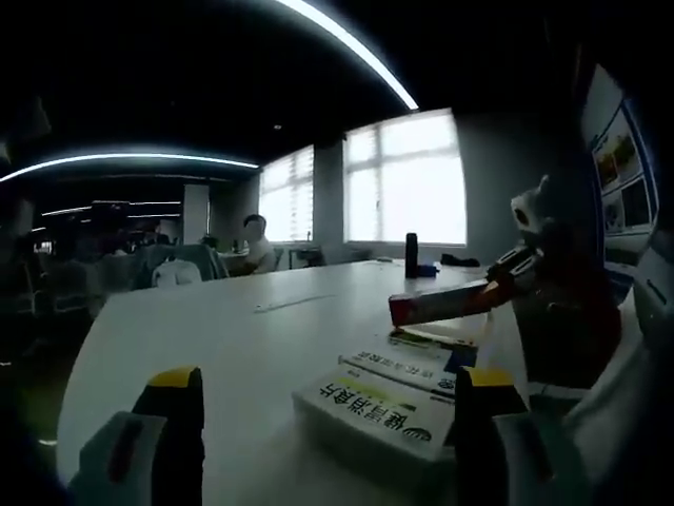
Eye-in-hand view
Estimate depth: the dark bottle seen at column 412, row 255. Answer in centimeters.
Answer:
107.6 cm.
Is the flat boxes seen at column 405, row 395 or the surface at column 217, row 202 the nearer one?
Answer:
The flat boxes seen at column 405, row 395.
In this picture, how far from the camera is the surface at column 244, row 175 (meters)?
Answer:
5.015 m.
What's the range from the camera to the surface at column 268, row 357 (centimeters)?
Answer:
31.9 cm.
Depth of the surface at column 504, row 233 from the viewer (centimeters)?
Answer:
182.0 cm.
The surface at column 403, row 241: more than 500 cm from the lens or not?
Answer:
No.
